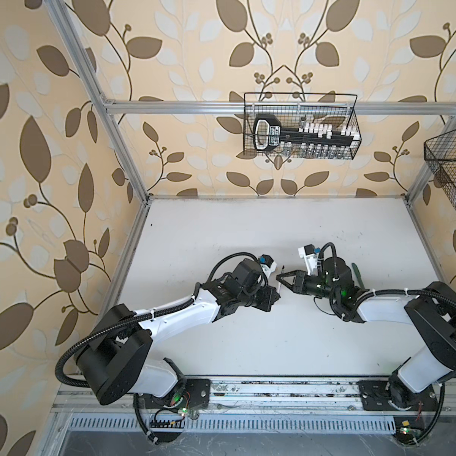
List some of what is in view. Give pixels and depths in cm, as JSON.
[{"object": "black white tool in basket", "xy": [268, 133], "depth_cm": 84.7}, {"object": "aluminium frame back crossbar", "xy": [106, 106], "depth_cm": 92.3}, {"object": "aluminium base rail", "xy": [239, 406], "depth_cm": 73.8}]
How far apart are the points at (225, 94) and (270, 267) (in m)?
0.578
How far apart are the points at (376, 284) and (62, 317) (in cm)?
96.9
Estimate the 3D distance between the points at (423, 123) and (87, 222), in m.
1.177
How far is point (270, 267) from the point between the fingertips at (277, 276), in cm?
9.2
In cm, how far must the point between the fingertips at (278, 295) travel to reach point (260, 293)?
11.8
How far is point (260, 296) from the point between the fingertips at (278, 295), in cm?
11.9
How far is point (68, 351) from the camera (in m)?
0.401
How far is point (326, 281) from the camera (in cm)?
72.2
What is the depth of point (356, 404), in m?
0.736
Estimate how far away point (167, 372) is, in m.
0.622
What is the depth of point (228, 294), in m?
0.641
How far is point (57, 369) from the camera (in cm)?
40.6
